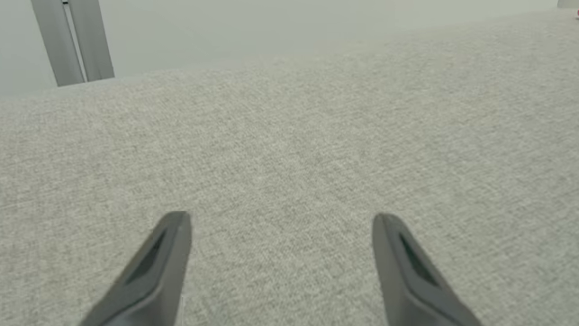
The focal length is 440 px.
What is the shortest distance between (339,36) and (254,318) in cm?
69.5

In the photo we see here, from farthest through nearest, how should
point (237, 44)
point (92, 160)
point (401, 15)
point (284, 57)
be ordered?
point (401, 15)
point (237, 44)
point (284, 57)
point (92, 160)

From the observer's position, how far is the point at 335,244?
145mm

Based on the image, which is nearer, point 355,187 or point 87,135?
point 355,187

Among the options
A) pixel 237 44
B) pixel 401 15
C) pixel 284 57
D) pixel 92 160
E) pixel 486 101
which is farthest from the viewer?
pixel 401 15

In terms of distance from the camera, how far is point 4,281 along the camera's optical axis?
12.7cm

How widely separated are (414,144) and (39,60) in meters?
0.52

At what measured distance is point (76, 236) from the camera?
14.5 cm

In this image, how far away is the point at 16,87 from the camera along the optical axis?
0.55 m

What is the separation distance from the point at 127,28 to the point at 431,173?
521mm

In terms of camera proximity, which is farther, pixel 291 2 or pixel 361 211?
pixel 291 2

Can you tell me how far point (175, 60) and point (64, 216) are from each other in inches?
20.38

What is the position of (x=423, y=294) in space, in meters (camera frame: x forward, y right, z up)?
(0.078, 0.024, -0.024)

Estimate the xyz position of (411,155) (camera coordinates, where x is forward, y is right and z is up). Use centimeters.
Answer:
(19.3, 5.3, 0.3)

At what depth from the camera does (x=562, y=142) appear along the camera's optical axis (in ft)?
0.68

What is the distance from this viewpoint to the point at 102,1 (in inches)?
21.91

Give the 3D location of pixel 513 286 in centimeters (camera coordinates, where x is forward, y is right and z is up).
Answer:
(13.3, 6.8, -3.8)

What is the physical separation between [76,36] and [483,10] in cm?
74.1

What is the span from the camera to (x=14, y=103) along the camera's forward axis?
256 mm

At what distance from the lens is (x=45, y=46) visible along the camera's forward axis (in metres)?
0.55

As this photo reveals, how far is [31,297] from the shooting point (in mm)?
123

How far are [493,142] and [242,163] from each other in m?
0.11

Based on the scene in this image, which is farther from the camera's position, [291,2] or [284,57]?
[291,2]
